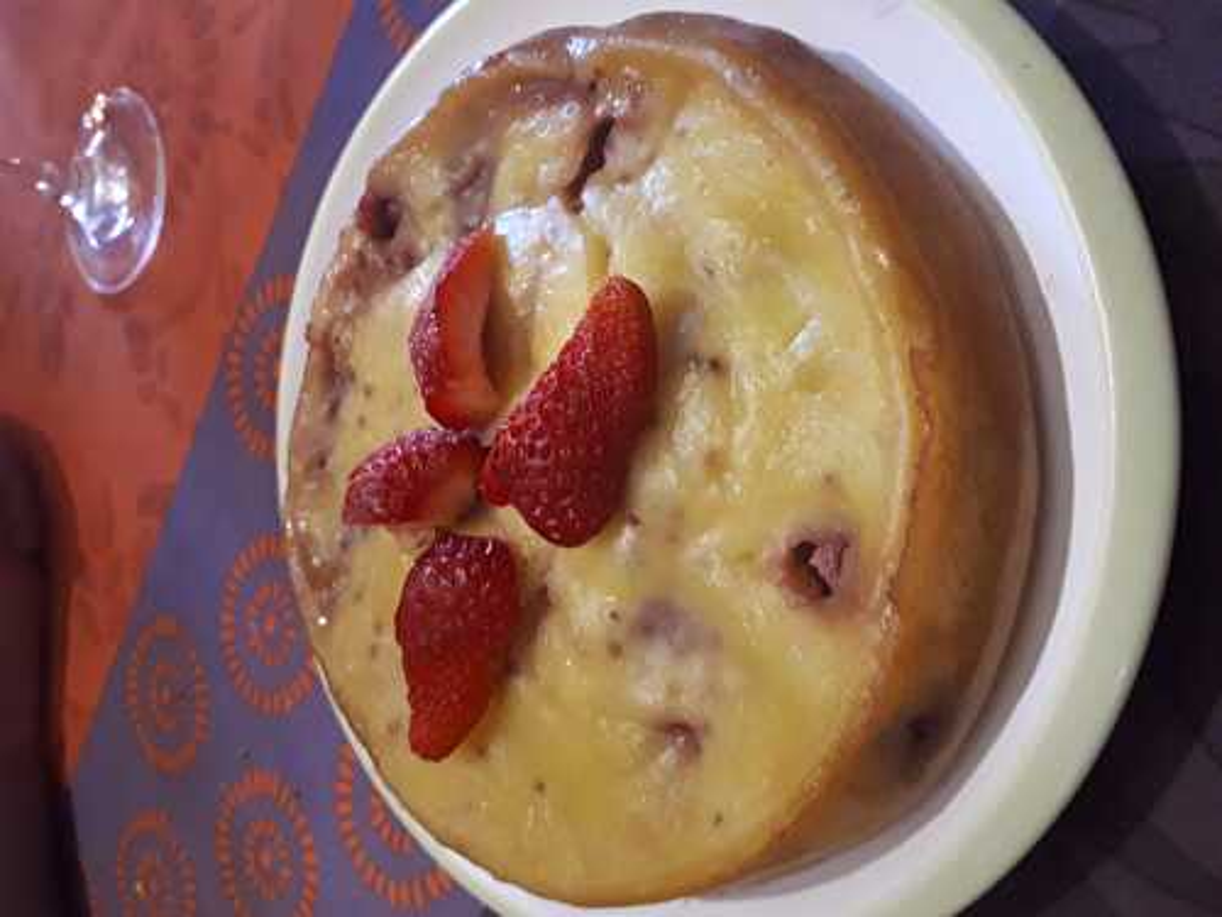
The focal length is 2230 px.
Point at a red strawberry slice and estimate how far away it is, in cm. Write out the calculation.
Pixel: (580, 421)
Edges: (534, 526), (639, 287)
Apparent size = √((639 − 534)² + (526 − 287)²) = 261 px
True size ≈ 5.5 cm
Depth = focal length × true size ÷ apparent size = 2230 × 5.5 ÷ 261 = 47.0 cm
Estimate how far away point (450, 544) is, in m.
0.51
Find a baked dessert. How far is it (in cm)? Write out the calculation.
Pixel: (734, 470)
Edges: (661, 896), (675, 15)
Apparent size = √((675 − 661)² + (896 − 15)²) = 881 px
True size ≈ 18.7 cm
Depth = focal length × true size ÷ apparent size = 2230 × 18.7 ÷ 881 = 47.3 cm
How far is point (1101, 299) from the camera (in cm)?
44.2
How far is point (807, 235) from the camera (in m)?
0.46
